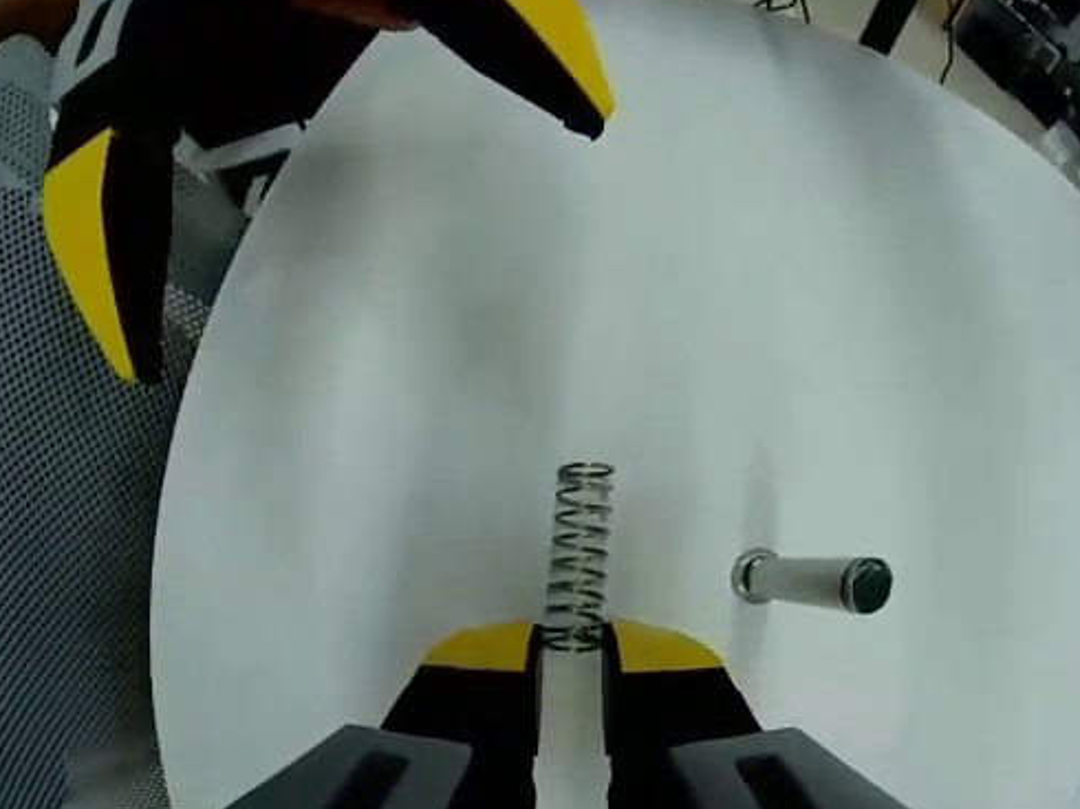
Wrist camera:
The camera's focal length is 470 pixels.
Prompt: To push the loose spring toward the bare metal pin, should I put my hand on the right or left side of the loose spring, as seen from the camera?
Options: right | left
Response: left

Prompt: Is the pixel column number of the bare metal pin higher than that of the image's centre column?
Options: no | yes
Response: yes

